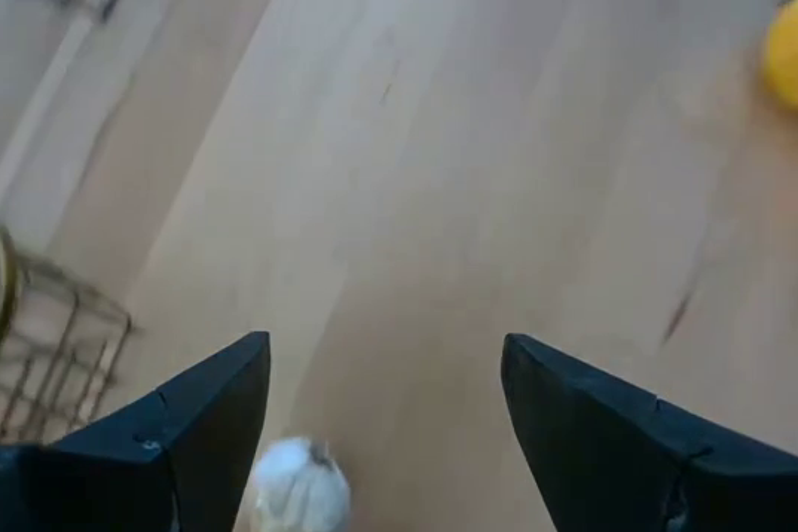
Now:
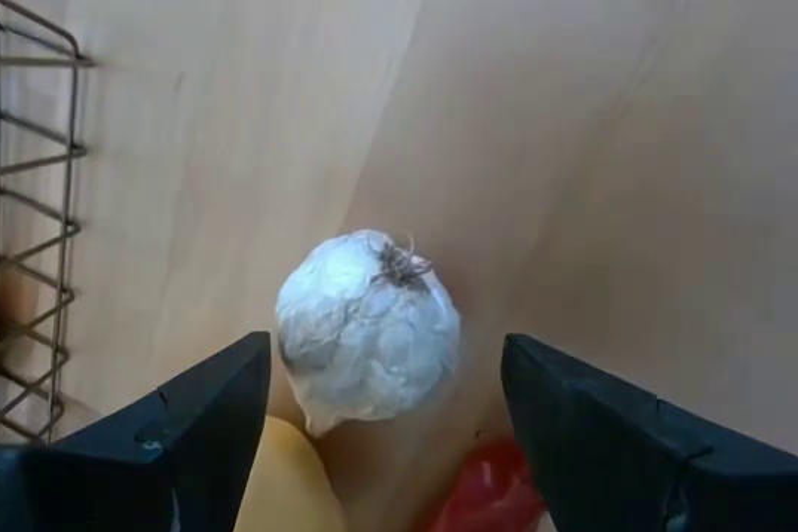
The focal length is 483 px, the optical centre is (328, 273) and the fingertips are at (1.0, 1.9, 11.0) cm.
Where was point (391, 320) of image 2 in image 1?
[316, 485]
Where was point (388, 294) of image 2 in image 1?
[314, 470]
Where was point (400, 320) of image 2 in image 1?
[320, 485]
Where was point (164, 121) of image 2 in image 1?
[177, 367]
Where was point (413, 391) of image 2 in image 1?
[327, 527]
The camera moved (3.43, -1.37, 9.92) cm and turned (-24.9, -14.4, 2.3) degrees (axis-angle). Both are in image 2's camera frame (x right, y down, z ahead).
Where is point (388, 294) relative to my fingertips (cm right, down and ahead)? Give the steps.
In image 1: (314, 470)
Lens distortion: small
Without the rotation = (314, 470) rotated by (24.9, 14.4, -2.3) degrees = (439, 249)
Parallax in x = 439 − 388 = 51 px
Pixels from centre = 439 − 328 = 111 px
Depth = (focal length × move right − pixels from centre × move ahead) ÷ parallax = (483 × 3.43 − 111 × 9.92) ÷ 51 = (1656.69 − 1101.12) ÷ 51 = 555.57 ÷ 51 = 10.9 cm
Right of the camera = (x − centre x) × depth ÷ focal length = (388 − 328) × 10.9 ÷ 483 = 1.4 cm
Down from the camera = (y − centre y) × depth ÷ focal length = (294 − 273) × 10.9 ÷ 483 = 0.5 cm
From the fingertips = (right, down, depth) − fingertips = (1.4, 0.5, 10.9) − (1.0, 1.9, 11.0) = (0.4, -1.4, -0.1) cm
Between the fingers? maybe
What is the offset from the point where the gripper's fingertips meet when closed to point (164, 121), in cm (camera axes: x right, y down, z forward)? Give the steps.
In image 1: (177, 367)
Lens distortion: small
Without the rotation = (177, 367) rotated by (24.9, 14.4, -2.3) degrees = (303, 156)
Parallax in x = 303 − 164 = 139 px
Pixels from centre = 303 − 328 = -25 px
Depth = (focal length × move right − pixels from centre × move ahead) ÷ parallax = (483 × 3.43 − (-25) × 9.92) ÷ 139 = (1656.69 − (-248)) ÷ 139 = 1904.69 ÷ 139 = 13.7 cm
Right of the camera = (x − centre x) × depth ÷ focal length = (164 − 328) × 13.7 ÷ 483 = -4.7 cm
Down from the camera = (y − centre y) × depth ÷ focal length = (121 − 273) × 13.7 ÷ 483 = -4.3 cm
From the fingertips = (right, down, depth) − fingertips = (-4.7, -4.3, 13.7) − (1.0, 1.9, 11.0) = (-5.7, -6.2, 2.7) cm
Between the fingers? no
